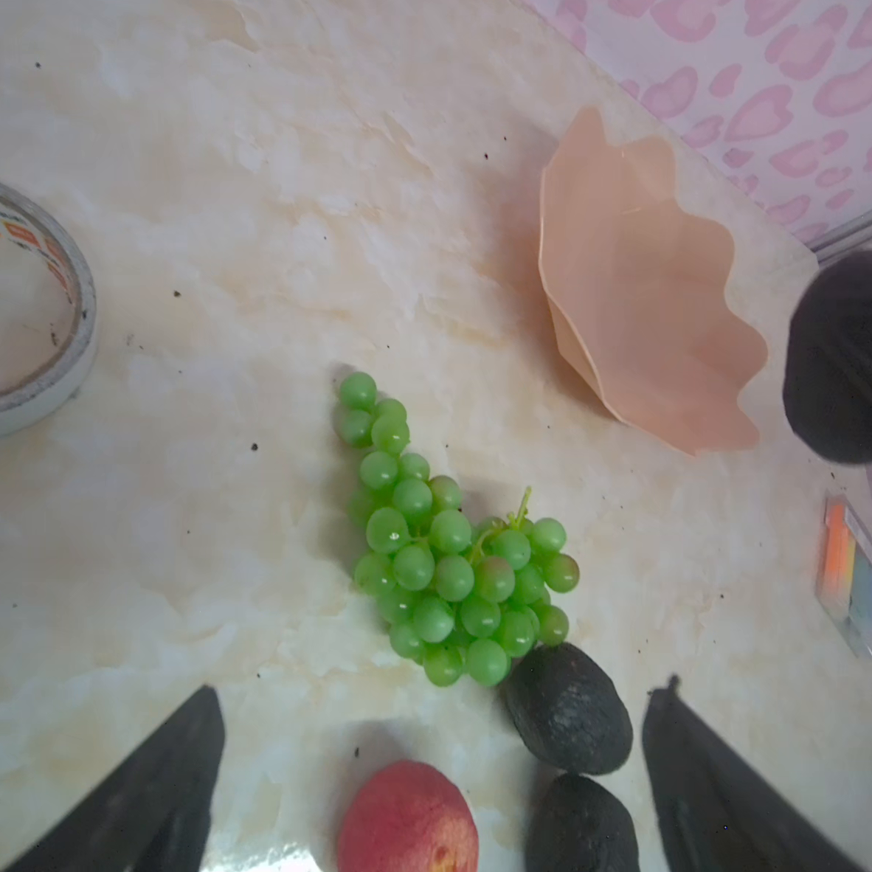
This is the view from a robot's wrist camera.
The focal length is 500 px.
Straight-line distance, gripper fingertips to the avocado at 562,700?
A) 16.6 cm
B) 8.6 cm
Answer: A
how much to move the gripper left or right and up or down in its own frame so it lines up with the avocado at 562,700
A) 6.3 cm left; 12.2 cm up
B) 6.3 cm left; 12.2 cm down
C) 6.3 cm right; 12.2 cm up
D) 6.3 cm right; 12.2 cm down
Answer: D
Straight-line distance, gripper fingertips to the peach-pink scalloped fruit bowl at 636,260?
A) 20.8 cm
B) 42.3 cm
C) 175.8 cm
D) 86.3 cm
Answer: B
